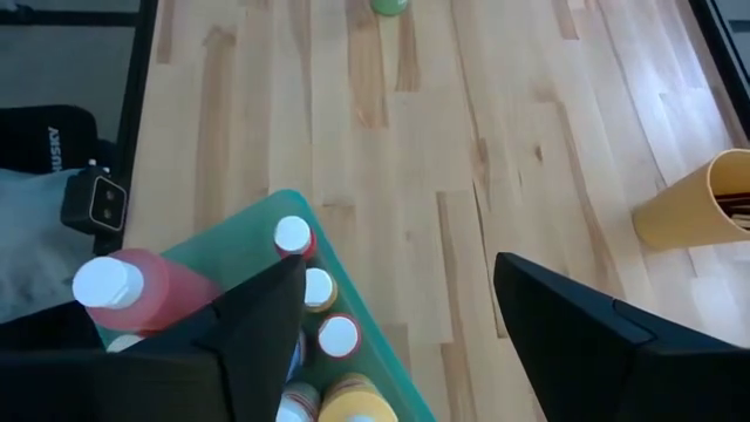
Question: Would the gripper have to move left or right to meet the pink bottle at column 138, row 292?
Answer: I'd say left.

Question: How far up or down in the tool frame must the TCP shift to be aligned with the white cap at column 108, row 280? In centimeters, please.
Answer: Move 5.3 centimeters down.

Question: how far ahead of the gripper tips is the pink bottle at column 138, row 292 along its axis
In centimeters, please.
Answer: Roughly 9.3 centimeters ahead of the tips.

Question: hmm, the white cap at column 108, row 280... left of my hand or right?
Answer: Confirmed: left.

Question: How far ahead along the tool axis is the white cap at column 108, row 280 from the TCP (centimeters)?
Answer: That'd be 8.1 centimeters.

